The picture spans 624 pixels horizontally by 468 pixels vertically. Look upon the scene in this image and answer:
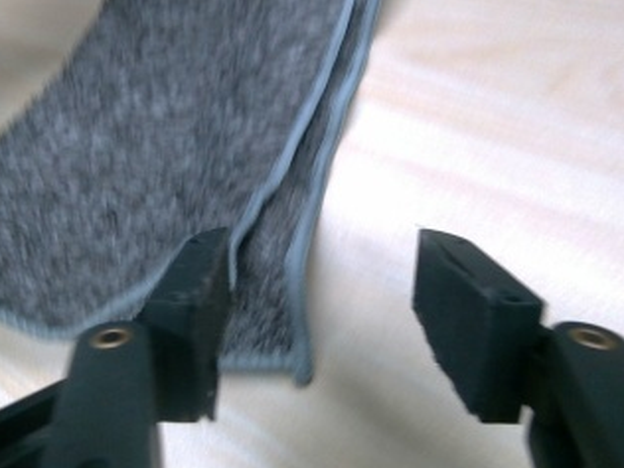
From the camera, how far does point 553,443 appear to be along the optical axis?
0.216 feet

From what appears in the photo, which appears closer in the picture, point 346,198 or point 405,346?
point 405,346

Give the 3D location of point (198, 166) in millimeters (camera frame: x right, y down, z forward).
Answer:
(-48, -28, 178)

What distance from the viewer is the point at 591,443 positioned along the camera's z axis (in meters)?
0.052

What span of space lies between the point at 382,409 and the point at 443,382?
0.065 feet

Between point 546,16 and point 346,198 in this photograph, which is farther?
point 546,16

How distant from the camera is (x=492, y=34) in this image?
193mm

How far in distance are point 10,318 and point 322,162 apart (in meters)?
0.133

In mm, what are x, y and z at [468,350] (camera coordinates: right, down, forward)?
(27, 20, 77)

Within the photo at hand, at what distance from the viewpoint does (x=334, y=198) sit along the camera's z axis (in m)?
0.163

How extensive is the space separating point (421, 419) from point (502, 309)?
0.069m

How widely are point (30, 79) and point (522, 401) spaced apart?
0.263 metres

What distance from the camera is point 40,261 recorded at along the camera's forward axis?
0.165 meters

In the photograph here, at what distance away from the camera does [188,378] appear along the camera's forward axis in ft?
0.233

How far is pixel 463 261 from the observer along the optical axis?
0.083 meters

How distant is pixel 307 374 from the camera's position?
134 mm

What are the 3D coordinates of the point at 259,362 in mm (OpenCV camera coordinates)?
(-17, 41, 137)

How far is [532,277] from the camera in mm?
140

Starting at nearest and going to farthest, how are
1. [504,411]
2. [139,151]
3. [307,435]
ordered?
[504,411], [307,435], [139,151]

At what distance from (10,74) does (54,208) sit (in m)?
0.108

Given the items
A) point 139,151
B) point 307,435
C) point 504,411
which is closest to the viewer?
point 504,411

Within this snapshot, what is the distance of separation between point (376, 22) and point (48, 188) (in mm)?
170

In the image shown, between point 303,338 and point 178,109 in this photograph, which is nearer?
point 303,338
